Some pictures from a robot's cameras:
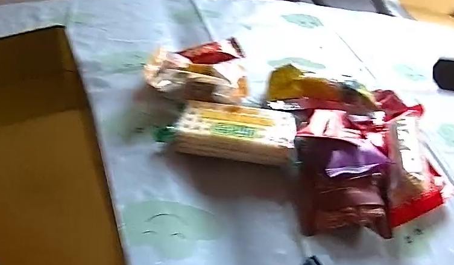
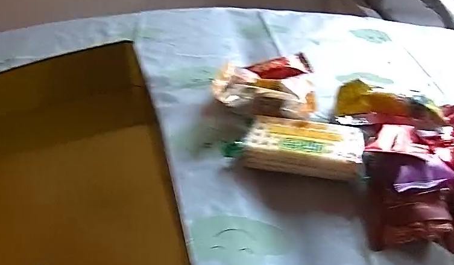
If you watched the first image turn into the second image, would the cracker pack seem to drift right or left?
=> right
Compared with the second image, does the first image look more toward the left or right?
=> right
